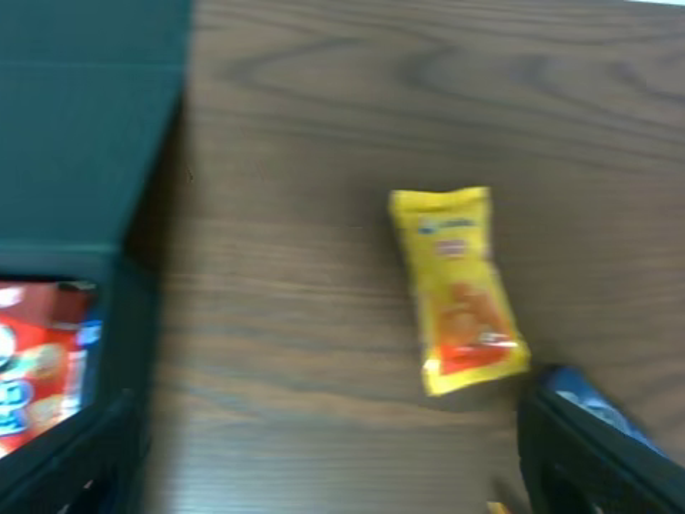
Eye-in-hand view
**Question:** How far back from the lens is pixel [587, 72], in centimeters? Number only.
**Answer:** 37.6

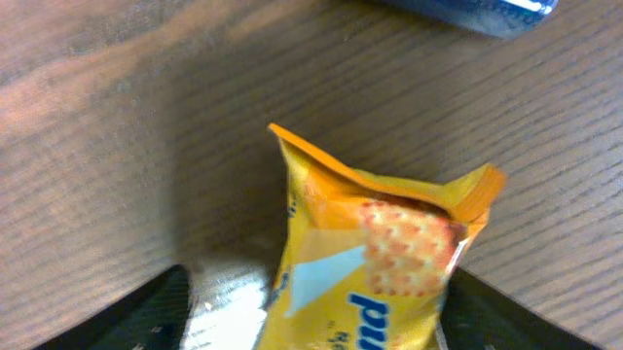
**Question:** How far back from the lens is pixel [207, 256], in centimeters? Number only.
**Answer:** 10.5

